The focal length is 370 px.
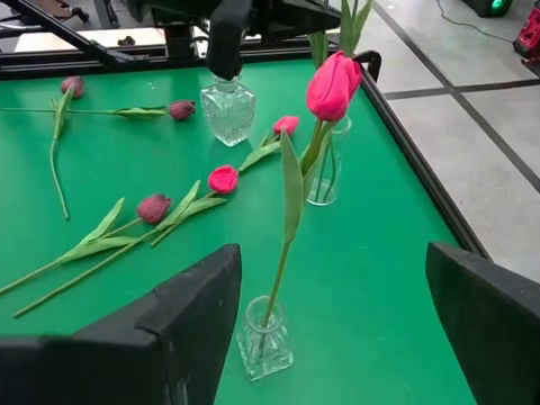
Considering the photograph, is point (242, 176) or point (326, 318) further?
point (242, 176)

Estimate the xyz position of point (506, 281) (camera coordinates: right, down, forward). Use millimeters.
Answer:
(50, 17, 73)

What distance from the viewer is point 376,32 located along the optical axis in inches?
104.74

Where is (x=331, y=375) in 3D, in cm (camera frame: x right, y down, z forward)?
(6.9, 19.3, 40.4)

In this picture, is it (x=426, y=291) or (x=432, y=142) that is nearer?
(x=426, y=291)

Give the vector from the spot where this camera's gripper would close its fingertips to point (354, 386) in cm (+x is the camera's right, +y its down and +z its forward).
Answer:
(7.6, 18.5, 28.8)

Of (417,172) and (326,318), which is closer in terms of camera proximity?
(326,318)

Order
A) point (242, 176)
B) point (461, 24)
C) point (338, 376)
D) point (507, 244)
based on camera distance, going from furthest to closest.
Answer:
point (461, 24) > point (507, 244) > point (242, 176) > point (338, 376)

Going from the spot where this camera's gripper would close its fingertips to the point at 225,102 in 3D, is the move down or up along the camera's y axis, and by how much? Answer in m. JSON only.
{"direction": "up", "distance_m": 0.170}

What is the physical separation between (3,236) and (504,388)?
59.4cm

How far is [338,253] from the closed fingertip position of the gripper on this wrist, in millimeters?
406

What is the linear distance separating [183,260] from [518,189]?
181.1 cm

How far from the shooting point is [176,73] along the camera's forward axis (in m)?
0.765

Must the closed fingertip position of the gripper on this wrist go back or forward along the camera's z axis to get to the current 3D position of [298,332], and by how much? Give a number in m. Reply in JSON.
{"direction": "forward", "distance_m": 0.325}

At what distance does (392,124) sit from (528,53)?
2578 millimetres

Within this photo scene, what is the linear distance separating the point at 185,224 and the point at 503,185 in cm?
175.6

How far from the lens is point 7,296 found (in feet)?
1.494

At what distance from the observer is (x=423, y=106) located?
2.094m

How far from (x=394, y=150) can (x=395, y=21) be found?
8.632 ft

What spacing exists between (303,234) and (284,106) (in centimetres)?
30.0

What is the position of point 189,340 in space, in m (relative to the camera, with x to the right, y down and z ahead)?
(-0.015, 0.027, 0.072)

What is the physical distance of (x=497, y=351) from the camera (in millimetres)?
70

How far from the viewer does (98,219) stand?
0.530 metres

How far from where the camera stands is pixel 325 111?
0.805 ft

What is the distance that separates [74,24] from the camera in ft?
7.748

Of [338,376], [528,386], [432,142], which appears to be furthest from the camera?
[432,142]

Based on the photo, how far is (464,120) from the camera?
2025 mm
